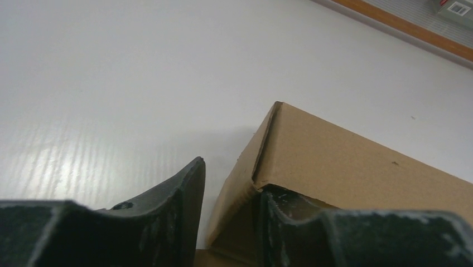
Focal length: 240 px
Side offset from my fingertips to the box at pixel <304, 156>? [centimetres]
3.7 to the right
